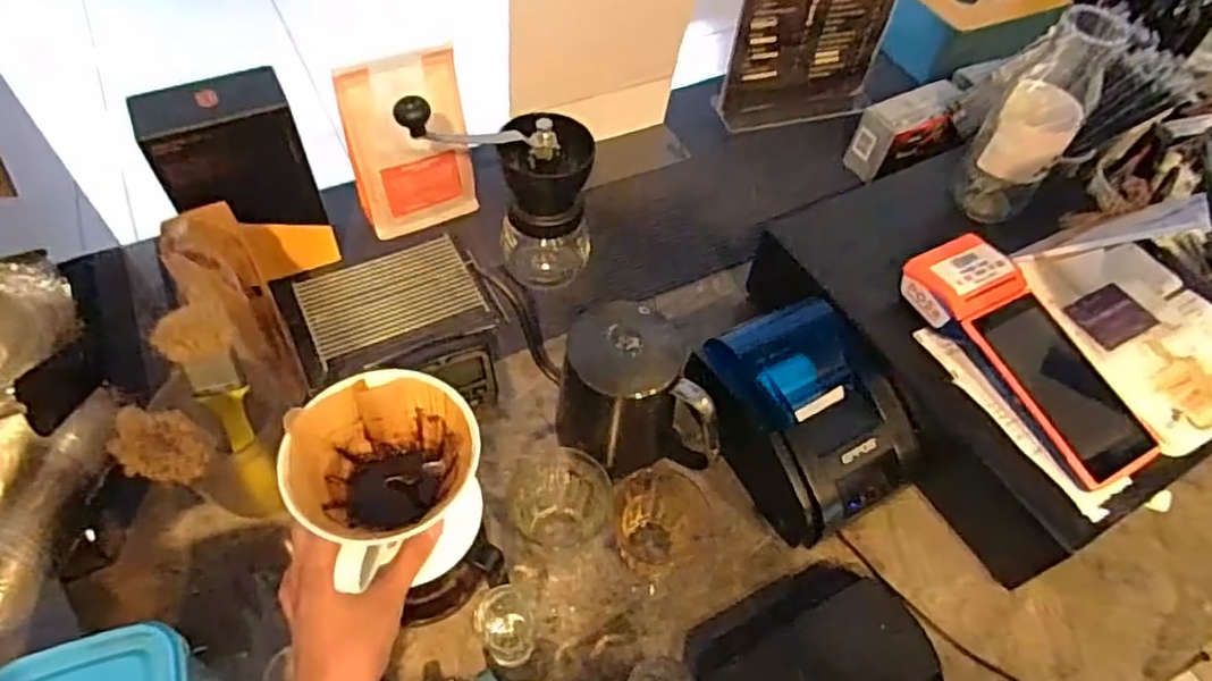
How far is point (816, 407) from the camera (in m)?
0.570
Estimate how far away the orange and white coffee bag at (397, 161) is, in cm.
72.9
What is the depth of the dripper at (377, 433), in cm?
46.4
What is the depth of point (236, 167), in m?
0.623
